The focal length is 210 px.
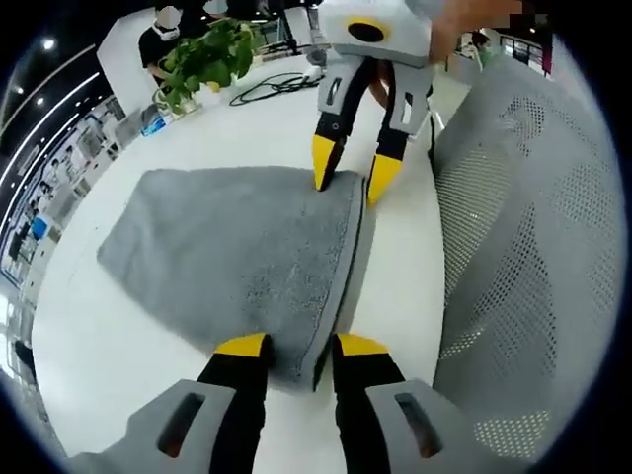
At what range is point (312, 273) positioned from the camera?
0.143 m

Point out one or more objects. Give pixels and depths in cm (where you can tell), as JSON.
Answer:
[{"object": "grey towel", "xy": [237, 252], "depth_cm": 16.0}, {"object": "grey mesh chair", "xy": [523, 247]}, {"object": "white table", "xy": [118, 346]}, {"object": "potted green plant", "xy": [202, 59]}, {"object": "black cable", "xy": [272, 87]}]

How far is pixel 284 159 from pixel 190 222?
134 mm

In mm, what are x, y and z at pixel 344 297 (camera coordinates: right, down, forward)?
(24, 39, 138)

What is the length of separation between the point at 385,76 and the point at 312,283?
7.54 inches

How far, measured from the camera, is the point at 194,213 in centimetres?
19.0

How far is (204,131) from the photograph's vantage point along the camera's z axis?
1.257 ft

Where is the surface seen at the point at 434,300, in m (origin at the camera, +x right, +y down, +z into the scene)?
(0.088, 0.042, 0.124)

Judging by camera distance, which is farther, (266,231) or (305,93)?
(305,93)

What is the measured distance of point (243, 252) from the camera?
0.522ft

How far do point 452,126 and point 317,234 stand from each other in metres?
0.203

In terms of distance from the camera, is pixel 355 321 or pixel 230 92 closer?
pixel 355 321

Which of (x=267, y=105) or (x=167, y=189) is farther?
(x=267, y=105)

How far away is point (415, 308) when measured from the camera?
124 mm

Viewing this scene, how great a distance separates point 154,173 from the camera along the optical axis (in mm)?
245

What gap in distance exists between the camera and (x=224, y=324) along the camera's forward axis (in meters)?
0.128

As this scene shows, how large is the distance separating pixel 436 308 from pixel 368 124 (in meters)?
0.260

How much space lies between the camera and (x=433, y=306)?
0.400 feet
